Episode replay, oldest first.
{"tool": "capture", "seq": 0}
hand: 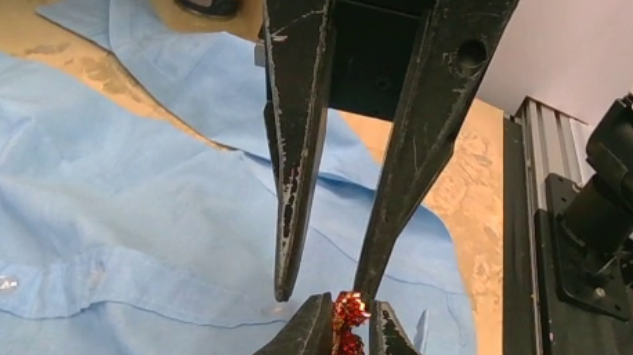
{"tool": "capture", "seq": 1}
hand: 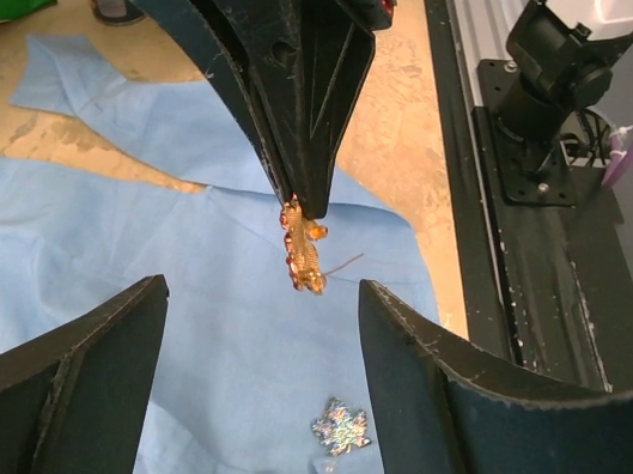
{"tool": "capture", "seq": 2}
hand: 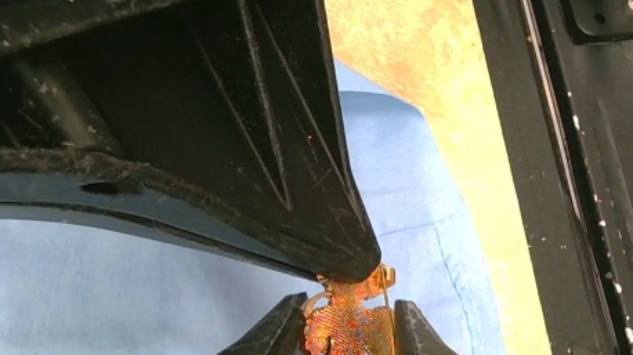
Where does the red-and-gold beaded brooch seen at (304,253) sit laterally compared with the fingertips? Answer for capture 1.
Right 1.5 centimeters
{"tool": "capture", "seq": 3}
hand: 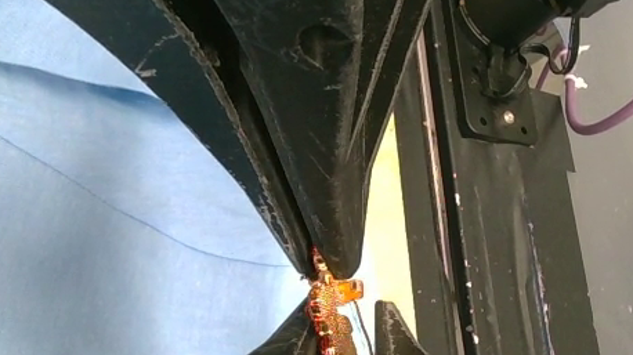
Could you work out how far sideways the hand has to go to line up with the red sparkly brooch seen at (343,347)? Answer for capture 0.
Left 0.1 centimeters
